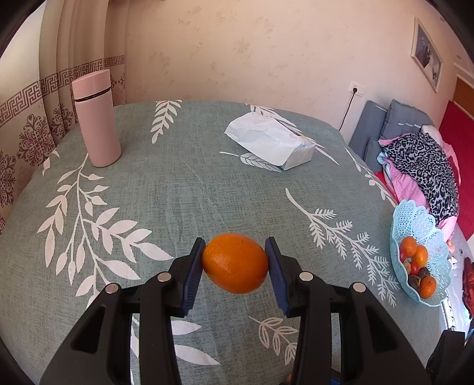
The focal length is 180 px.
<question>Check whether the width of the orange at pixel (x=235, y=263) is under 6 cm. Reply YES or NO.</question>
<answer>YES</answer>
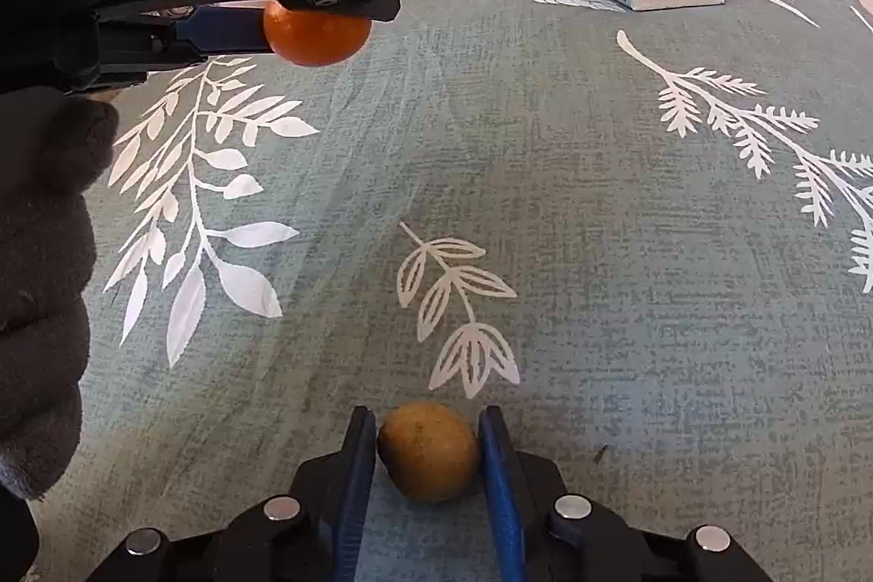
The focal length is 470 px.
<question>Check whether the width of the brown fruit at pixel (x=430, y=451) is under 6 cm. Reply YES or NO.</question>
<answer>YES</answer>
